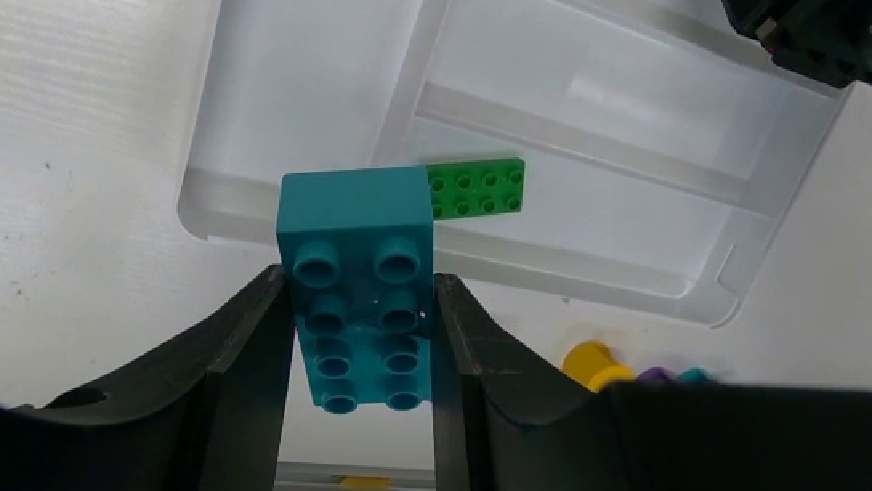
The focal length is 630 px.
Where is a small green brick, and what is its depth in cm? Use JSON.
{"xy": [468, 190], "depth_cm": 36.4}
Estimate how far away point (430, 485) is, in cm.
46.9
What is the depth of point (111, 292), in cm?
34.7
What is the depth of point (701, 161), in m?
0.412
